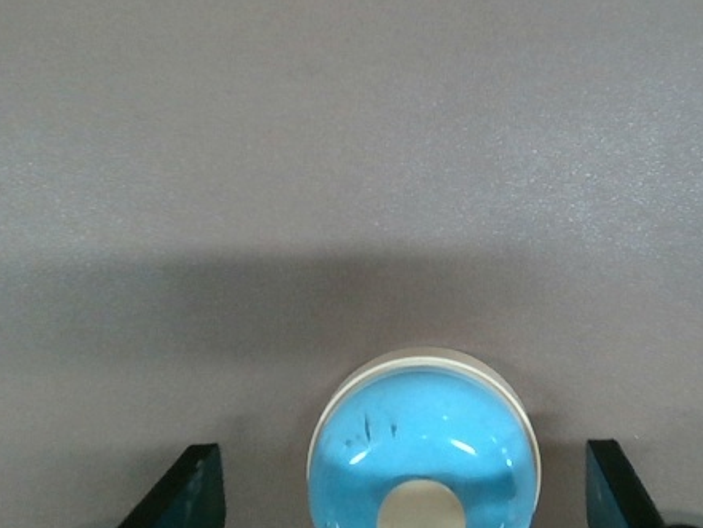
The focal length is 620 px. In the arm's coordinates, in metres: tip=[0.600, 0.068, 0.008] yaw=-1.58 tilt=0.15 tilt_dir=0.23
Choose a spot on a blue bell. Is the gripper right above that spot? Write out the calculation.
Blue bell: pixel (421, 501)
Going straight down, the gripper lands at: (404, 453)
Error right in the image ≈ 0.005 m
Error up in the image ≈ -0.003 m
Image right, in the arm's axes = (cos(yaw), sin(yaw)) = (cos(-1.58), sin(-1.58)) = (-0.009, -1.000)
Image up, in the arm's axes = (-sin(yaw), cos(yaw)) = (1.000, -0.009)
Move = error right * image right + error up * image up = 0.005 * (-0.009, -1.000) + (-0.003) * (1.000, -0.009) = (-0.003, -0.005) m
Target = tip + move = (0.600, 0.068) + (-0.003, -0.005) = (0.597, 0.063) m
Length of the move = sqrt((-0.003)^2 + (-0.005)^2) = 0.006 m
Lined up (within 0.02 m)? 0.006 < 0.02, so yes
